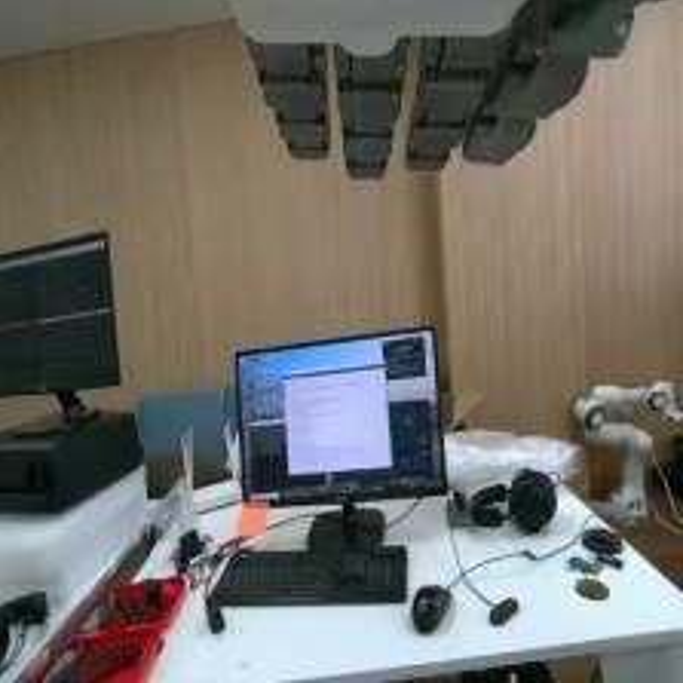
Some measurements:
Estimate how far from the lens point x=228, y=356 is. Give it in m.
Maybe 2.71 m.

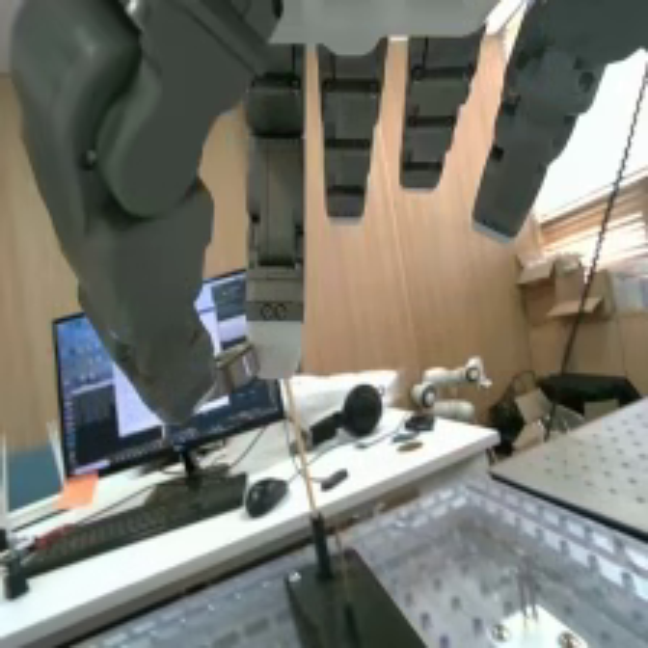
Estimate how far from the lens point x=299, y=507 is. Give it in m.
Maybe 0.72 m.

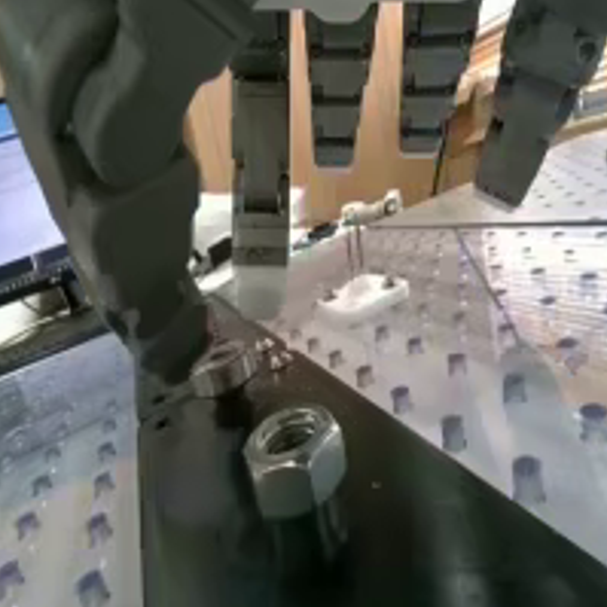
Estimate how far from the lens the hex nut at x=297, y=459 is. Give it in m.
Maybe 0.08 m.

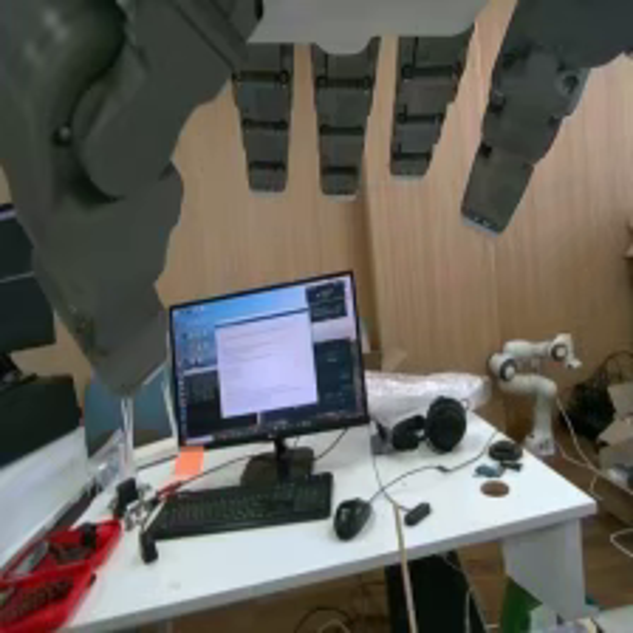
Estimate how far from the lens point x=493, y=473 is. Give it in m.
Maybe 0.89 m.

